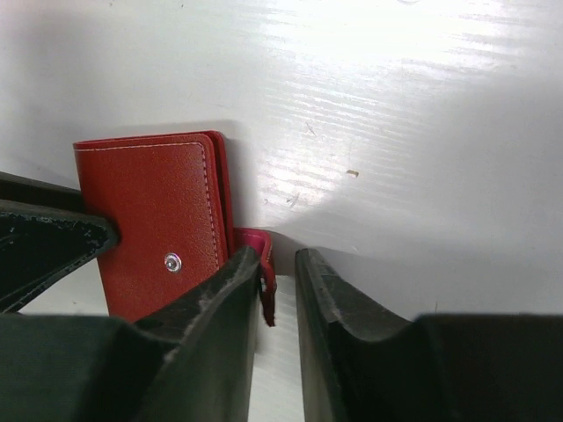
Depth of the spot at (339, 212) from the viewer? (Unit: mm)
141
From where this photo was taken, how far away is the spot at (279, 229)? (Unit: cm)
15
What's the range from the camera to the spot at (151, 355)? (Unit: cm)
4
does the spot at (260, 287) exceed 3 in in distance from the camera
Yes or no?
Yes
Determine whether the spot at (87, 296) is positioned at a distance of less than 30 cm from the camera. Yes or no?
Yes
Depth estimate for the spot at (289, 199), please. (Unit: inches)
6
